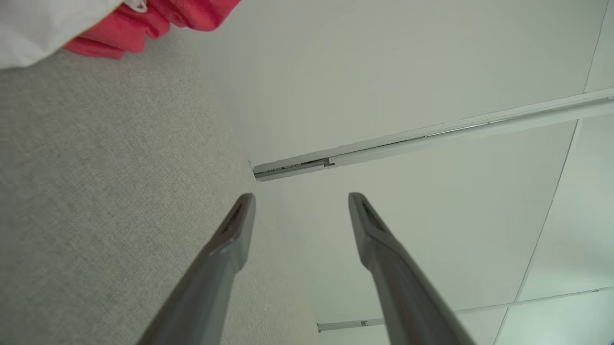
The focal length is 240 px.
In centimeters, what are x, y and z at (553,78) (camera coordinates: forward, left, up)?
(54.4, -61.1, 21.8)

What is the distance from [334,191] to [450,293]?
0.709 metres

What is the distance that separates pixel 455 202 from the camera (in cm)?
76.3

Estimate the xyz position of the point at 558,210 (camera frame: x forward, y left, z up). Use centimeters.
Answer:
(72.2, -82.2, -14.2)

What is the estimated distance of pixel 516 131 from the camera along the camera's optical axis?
63.4 centimetres

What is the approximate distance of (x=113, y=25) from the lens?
140 millimetres

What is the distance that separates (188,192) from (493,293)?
1.275 meters

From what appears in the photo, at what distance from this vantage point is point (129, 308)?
0.141 meters

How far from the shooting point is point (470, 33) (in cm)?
52.9

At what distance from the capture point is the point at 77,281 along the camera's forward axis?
118 mm

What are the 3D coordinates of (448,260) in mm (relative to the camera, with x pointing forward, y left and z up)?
(893, -551, -362)

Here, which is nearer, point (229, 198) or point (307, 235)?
point (229, 198)

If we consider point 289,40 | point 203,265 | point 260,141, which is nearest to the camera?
point 203,265

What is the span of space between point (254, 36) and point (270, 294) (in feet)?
1.875

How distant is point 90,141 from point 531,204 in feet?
3.519

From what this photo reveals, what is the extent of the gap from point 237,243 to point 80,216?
0.110 m

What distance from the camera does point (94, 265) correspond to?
5.02 inches

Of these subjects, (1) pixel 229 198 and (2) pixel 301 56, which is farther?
(2) pixel 301 56

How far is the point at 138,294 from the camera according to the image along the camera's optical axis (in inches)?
5.89

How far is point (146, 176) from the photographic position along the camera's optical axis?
0.580ft

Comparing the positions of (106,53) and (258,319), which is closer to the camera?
(106,53)

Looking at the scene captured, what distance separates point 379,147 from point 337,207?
0.260 meters

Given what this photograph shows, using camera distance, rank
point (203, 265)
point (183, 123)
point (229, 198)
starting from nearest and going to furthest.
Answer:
point (203, 265)
point (183, 123)
point (229, 198)
